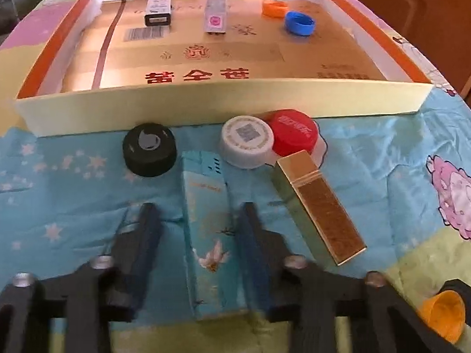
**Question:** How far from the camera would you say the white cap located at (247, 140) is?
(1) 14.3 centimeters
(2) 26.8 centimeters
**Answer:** (1)

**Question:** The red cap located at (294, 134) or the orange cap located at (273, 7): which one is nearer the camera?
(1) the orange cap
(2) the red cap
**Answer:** (2)

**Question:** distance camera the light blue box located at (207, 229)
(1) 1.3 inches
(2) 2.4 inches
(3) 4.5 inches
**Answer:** (3)

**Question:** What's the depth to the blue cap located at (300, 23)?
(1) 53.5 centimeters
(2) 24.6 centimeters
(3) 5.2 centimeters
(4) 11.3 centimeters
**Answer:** (2)

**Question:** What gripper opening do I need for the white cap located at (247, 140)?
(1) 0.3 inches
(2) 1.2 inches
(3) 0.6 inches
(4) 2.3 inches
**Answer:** (2)

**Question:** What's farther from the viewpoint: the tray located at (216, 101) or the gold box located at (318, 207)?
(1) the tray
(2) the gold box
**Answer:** (1)

